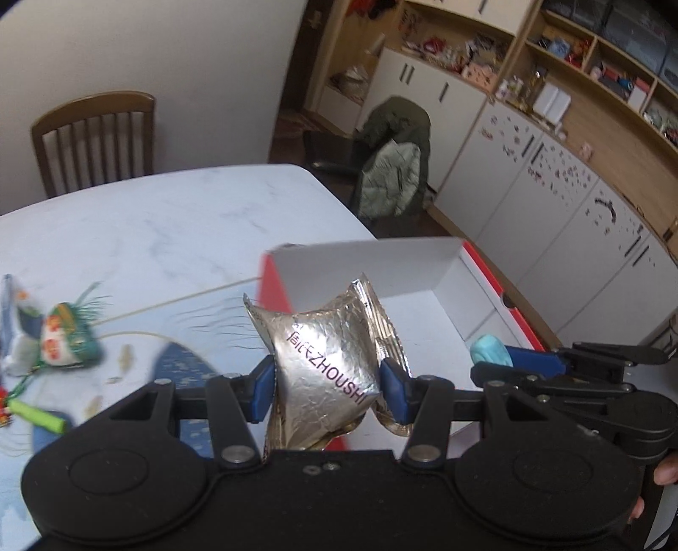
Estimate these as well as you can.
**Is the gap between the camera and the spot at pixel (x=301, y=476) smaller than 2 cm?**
No

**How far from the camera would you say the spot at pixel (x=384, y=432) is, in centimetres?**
31.3 cm

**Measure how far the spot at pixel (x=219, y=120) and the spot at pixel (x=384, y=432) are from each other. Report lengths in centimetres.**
123.7 cm

